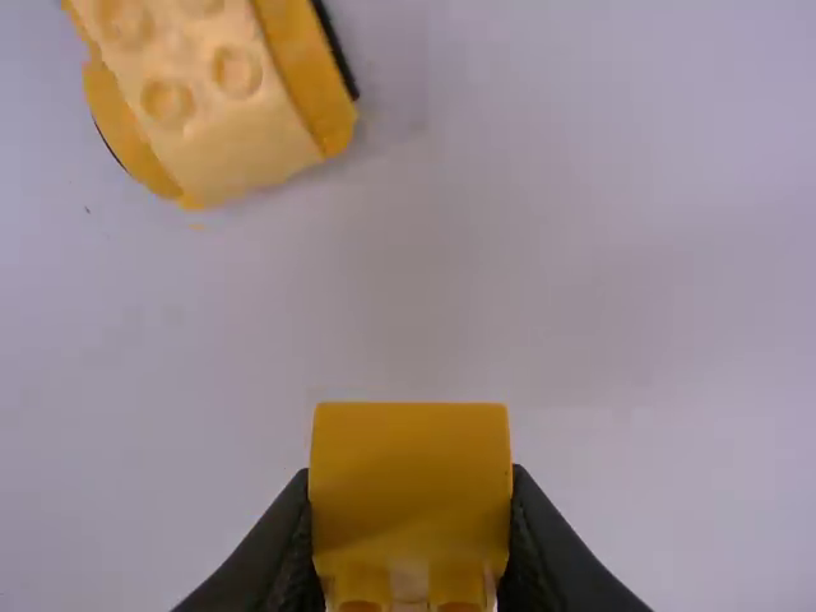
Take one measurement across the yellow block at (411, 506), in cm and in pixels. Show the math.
True size ≈ 3.1 cm
Endpoints: (313, 506), (509, 506)
Apparent size = 509 − 313 = 196 px
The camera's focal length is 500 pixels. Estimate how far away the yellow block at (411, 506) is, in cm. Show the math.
Distance from the camera = focal length × true size ÷ apparent size = 500 × 3.1 ÷ 196 = 7.9 cm
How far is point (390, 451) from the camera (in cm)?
8.0
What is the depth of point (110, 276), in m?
0.152
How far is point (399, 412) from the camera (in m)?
0.082
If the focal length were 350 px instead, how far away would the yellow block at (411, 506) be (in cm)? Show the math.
Distance from the camera = focal length × true size ÷ apparent size = 350 × 3.1 ÷ 196 = 5.5 cm
